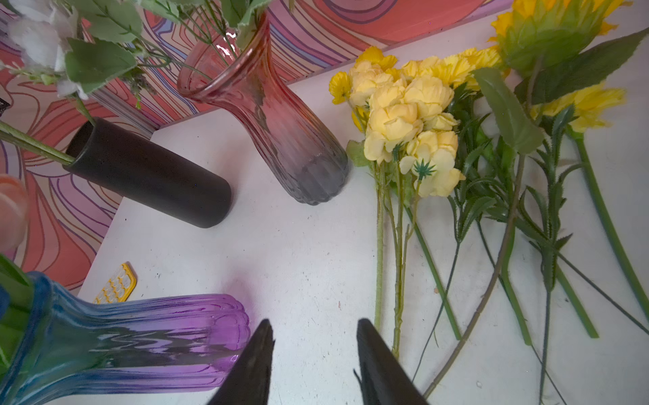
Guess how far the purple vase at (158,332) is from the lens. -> 22.9 cm
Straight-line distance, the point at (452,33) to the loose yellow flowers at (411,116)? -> 25.5 cm
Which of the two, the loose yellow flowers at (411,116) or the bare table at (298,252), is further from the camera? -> the bare table
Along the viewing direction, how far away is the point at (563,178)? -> 21.4 cm
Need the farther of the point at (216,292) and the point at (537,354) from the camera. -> the point at (216,292)
